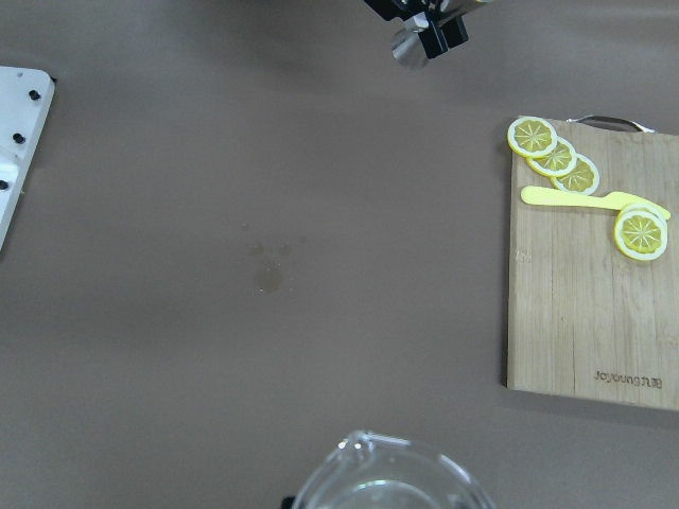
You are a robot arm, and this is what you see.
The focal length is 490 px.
From the lens, the spot at pixel 112,17 is about 65.1cm away.
In camera coordinates, the spot at pixel 5,384 has a depth of 49.9cm.
Between the spot at pixel 93,119 and the spot at pixel 540,462, the one more in the foreground is the spot at pixel 540,462.
Looking through the camera, the spot at pixel 179,284 is about 53.9cm away.
The range from the camera to the spot at pixel 456,378 is 51.7cm.
From the lens, the spot at pixel 489,197 is about 58.5cm away.
The Euclidean distance from the spot at pixel 112,17 to the spot at pixel 489,197 measures 54.5cm.
